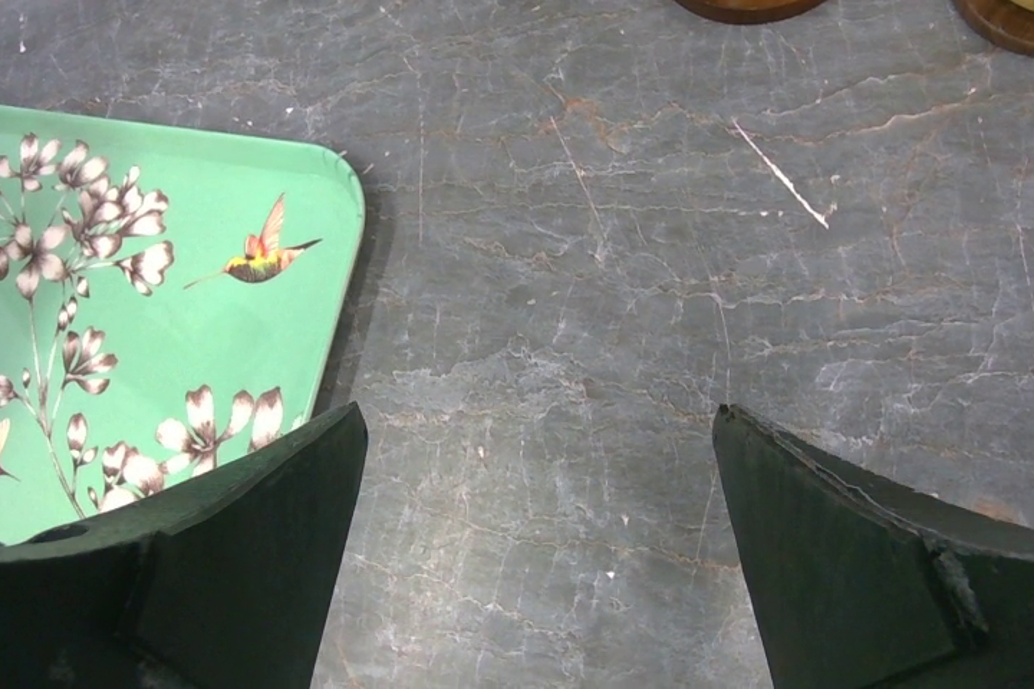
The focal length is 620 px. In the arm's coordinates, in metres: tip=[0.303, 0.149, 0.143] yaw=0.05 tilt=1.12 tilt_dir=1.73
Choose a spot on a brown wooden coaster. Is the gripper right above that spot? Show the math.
Brown wooden coaster: at (1027, 32)
Going straight down, the gripper lands at: (608, 448)
Gap right in the image ≈ 0.188 m
Gap up in the image ≈ 0.174 m
Image right, in the arm's axes = (cos(yaw), sin(yaw)) = (cos(0.05), sin(0.05)) = (0.999, 0.050)
Image up, in the arm's axes = (-sin(yaw), cos(yaw)) = (-0.050, 0.999)
Move = gap right × image right + gap up × image up = 0.188 × (0.999, 0.050) + 0.174 × (-0.050, 0.999) = (0.179, 0.183) m
Target = tip + move = (0.303, 0.149) + (0.179, 0.183) = (0.482, 0.332) m
Distance to move = √(0.179² + 0.183²) = 0.256 m
Lined up (within 0.02 m)? 0.256 ≥ 0.02, so no
